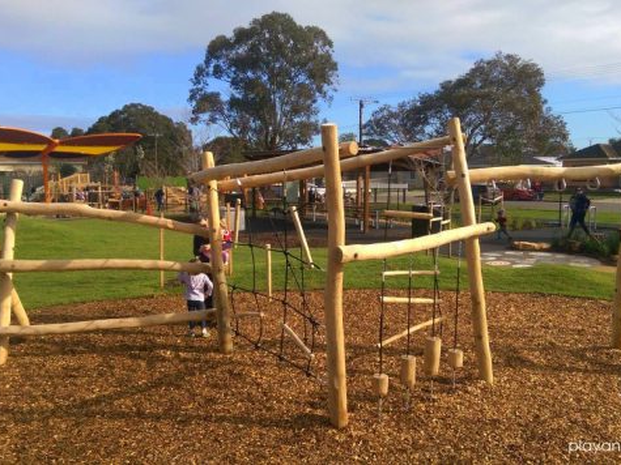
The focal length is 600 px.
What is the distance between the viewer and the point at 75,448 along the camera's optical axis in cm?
404

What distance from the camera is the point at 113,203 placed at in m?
32.9

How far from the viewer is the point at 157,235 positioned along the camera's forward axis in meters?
20.7

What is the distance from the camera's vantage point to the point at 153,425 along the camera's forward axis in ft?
14.3

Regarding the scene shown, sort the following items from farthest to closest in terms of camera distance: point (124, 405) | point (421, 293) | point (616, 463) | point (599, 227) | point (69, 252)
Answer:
1. point (599, 227)
2. point (69, 252)
3. point (421, 293)
4. point (124, 405)
5. point (616, 463)

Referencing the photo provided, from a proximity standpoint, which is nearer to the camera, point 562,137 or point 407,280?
point 407,280

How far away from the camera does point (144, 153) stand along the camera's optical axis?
57.9 meters

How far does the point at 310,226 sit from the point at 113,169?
38.0m

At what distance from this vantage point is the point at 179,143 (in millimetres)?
50375

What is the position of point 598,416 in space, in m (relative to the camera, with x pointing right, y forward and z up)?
(2.17, 4.47, -1.39)

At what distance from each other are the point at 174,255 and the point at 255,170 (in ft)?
34.5

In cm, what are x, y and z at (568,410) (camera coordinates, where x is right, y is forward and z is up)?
(198, 457, -137)

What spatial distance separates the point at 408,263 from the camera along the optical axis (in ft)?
37.5

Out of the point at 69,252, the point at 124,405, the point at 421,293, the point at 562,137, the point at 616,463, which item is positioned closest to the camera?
the point at 616,463

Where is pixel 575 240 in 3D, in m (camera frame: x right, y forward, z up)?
(7.20, 16.08, -0.23)

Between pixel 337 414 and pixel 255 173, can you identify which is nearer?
pixel 337 414

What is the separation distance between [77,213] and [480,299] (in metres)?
4.06

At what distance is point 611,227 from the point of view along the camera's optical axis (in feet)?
67.1

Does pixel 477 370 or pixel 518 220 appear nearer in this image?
pixel 477 370

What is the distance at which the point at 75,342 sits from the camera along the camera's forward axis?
653 centimetres

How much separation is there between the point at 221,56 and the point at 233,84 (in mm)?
2248

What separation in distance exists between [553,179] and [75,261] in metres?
4.62

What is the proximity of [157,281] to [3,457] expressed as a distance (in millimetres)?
6566
